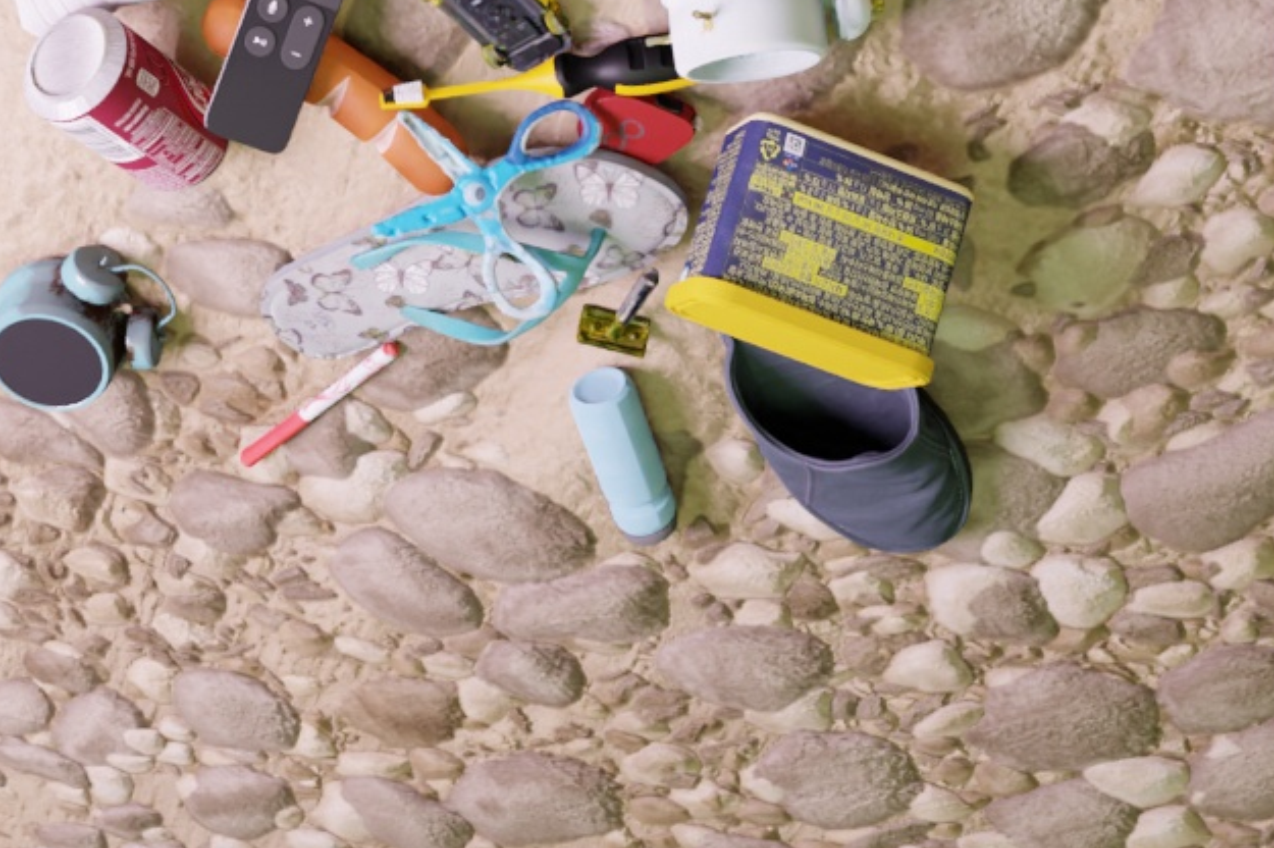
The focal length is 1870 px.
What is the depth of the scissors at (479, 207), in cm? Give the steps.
Opposite edges: (354, 258), (599, 256)
Actual size parallel to the image plane ≈ 13.0 cm
Size in the image = √((599 - 354)² + (258 - 256)²) = 245 px
Depth = focal length · actual size / size in the image = 1870 · 13.0 / 245 = 99.2 cm
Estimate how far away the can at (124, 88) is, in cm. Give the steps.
Opposite edges: (40, 36), (216, 170)
Actual size parallel to the image plane ≈ 11.6 cm
Size in the image = √((216 - 40)² + (170 - 36)²) = 221 px
Depth = focal length · actual size / size in the image = 1870 · 11.6 / 221 = 98.2 cm
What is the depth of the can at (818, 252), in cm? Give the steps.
Opposite edges: (702, 207), (946, 297)
Actual size parallel to the image plane ≈ 13.7 cm
Size in the image = √((946 - 702)² + (297 - 207)²) = 260 px
Depth = focal length · actual size / size in the image = 1870 · 13.7 / 260 = 98.5 cm
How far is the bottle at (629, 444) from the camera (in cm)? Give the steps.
Opposite edges: (593, 370), (656, 542)
Actual size parallel to the image plane ≈ 11.2 cm
Size in the image = √((656 - 593)² + (542 - 370)²) = 183 px
Depth = focal length · actual size / size in the image = 1870 · 11.2 / 183 = 114.4 cm
